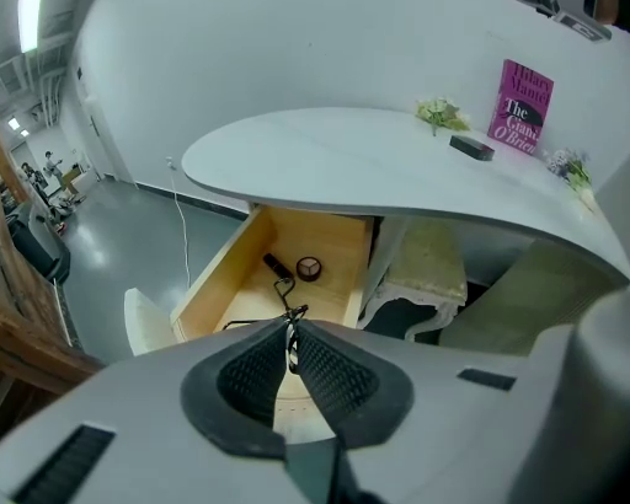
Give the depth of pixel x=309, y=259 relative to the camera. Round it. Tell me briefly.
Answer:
Looks like 37 cm.
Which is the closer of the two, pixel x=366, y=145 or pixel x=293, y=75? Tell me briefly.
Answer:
Pixel x=366, y=145, it seems.
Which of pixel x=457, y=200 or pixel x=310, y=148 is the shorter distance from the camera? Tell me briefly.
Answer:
That's pixel x=457, y=200.
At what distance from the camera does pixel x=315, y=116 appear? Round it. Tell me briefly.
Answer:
I'd say 39 cm.
